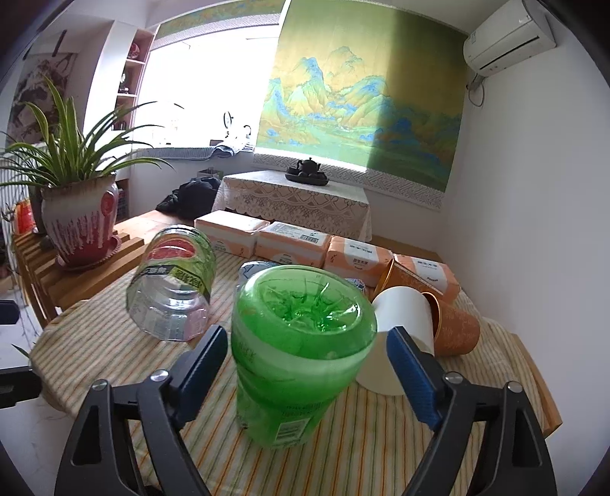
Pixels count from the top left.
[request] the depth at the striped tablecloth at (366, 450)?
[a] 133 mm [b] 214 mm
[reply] [a] 133 mm
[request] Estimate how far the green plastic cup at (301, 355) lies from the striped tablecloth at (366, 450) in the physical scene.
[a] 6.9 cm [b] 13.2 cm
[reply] [b] 13.2 cm
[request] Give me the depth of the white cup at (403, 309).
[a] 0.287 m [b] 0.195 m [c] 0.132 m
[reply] [b] 0.195 m
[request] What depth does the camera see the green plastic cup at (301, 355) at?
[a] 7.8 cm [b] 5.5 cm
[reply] [a] 7.8 cm
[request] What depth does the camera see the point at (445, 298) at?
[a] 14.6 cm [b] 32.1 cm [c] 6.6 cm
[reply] [b] 32.1 cm
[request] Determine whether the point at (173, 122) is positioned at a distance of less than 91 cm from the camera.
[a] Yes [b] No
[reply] [b] No
